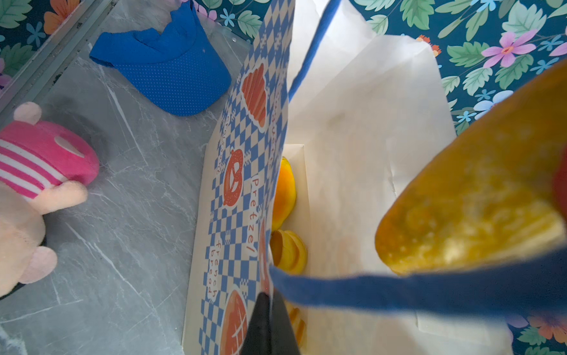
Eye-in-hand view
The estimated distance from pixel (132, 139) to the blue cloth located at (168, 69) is 12.1 cm.
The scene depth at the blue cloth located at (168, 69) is 34.3 cm.
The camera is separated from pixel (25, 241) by 18.9 cm.
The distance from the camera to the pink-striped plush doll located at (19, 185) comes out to 19.8 cm.
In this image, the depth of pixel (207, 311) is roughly 18.5 cm.
